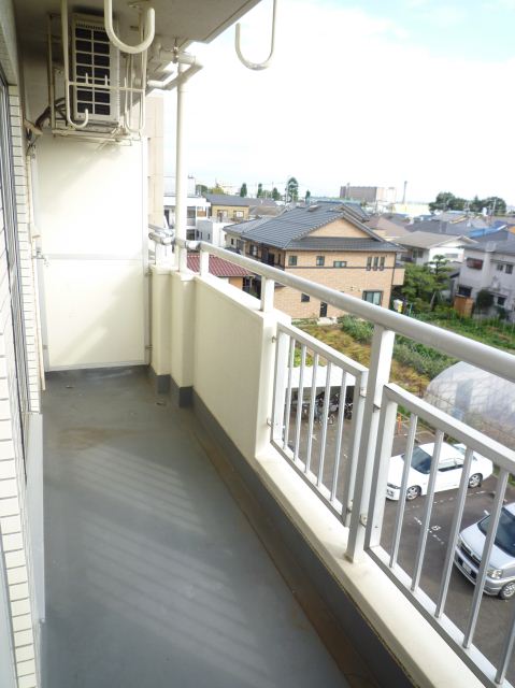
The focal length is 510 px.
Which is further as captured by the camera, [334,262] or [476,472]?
[334,262]

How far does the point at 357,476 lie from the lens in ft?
5.33

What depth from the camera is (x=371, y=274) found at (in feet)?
5.36

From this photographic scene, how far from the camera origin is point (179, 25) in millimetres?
2922

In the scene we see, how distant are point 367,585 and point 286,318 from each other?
1.12 meters

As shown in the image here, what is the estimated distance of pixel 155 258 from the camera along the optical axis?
169 inches

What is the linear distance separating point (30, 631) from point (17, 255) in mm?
1778

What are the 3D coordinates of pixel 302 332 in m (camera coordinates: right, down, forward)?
(0.18, -0.05, 2.07)

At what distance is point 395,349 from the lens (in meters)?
1.50

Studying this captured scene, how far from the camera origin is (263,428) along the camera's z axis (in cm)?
241

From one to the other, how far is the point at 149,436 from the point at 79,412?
2.20ft

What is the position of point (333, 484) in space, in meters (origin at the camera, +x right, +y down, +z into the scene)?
(0.27, 0.50, 1.81)

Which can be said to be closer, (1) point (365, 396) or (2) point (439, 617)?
(2) point (439, 617)

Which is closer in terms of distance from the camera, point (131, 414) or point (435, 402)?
point (435, 402)

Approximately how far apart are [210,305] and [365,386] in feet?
5.44

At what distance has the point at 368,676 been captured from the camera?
1593 mm

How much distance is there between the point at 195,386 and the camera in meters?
3.53

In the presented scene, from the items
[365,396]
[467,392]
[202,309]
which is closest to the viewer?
[467,392]

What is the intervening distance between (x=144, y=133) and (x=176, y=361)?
6.29ft

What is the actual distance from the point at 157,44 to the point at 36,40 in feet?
2.87

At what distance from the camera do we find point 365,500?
5.30 feet

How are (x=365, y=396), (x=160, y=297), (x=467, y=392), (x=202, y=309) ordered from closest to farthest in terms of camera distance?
(x=467, y=392) < (x=365, y=396) < (x=202, y=309) < (x=160, y=297)

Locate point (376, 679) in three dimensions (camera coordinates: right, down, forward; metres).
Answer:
(0.37, 1.03, 1.56)
